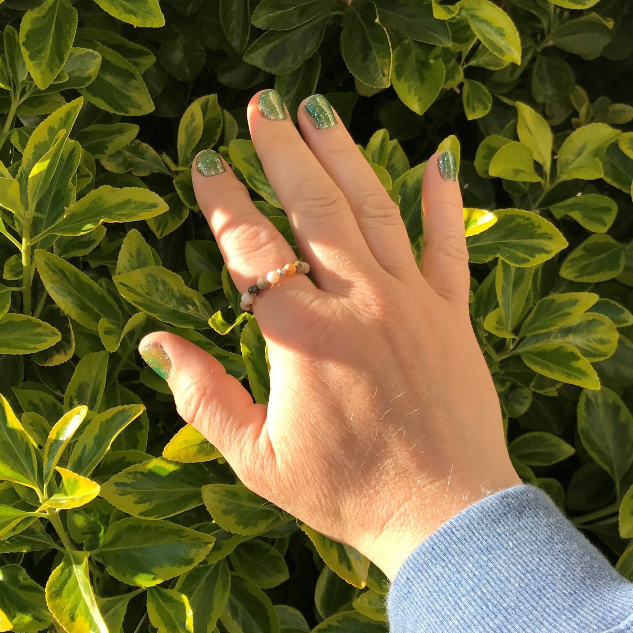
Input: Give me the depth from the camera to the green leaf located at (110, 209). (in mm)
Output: roughly 281 mm
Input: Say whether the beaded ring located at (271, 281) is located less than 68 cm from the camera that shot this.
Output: yep
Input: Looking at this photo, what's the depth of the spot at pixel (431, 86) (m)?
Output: roughly 0.324 m
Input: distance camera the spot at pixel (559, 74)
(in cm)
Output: roughly 37.6 cm
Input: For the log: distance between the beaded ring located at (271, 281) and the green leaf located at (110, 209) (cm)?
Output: roughly 6.0 cm
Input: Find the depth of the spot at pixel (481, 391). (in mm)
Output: roughly 288 mm
